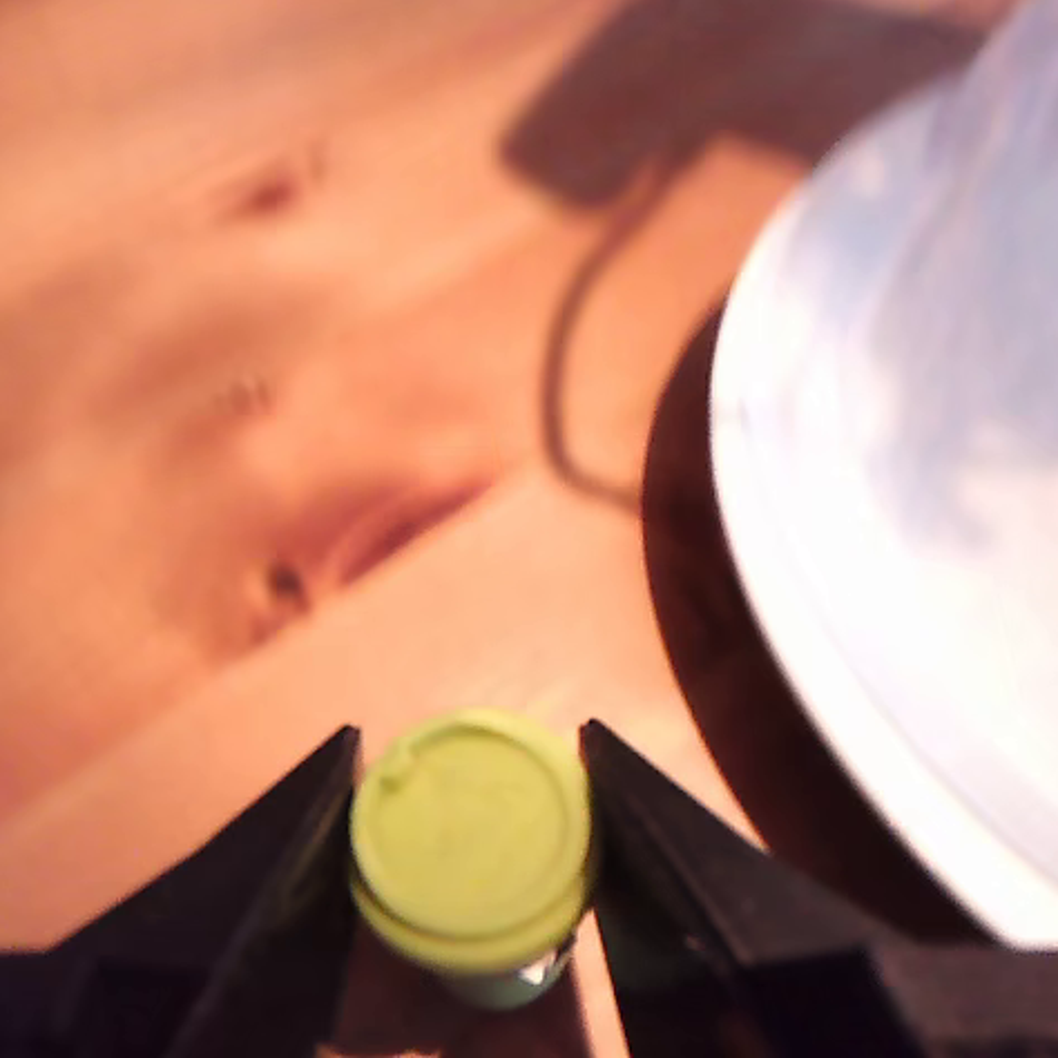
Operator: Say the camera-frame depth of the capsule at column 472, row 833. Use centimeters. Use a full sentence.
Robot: From the lens, the capsule at column 472, row 833 is about 11.0 centimeters away.
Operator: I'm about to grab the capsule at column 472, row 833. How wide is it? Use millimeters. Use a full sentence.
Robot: In reality, the capsule at column 472, row 833 is 25 millimeters wide.
